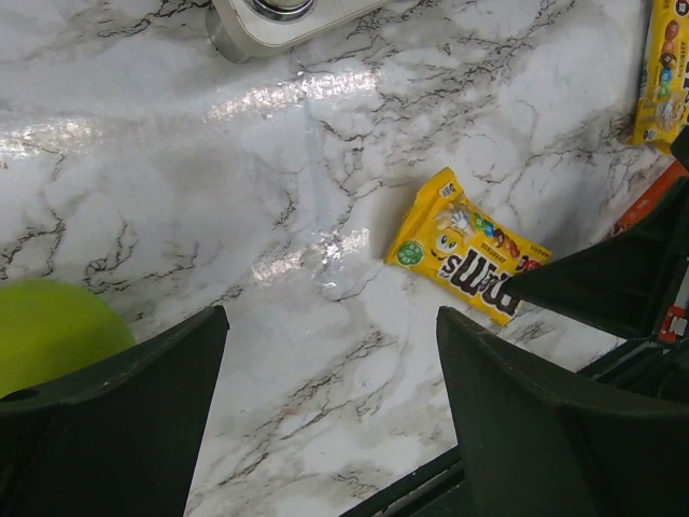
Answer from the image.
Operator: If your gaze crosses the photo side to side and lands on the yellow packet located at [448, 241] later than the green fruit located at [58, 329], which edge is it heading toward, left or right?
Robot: Right.
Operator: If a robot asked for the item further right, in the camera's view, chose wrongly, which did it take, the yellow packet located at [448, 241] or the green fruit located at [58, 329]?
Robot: The green fruit.
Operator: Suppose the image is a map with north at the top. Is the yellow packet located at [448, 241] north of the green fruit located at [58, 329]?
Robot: Yes.
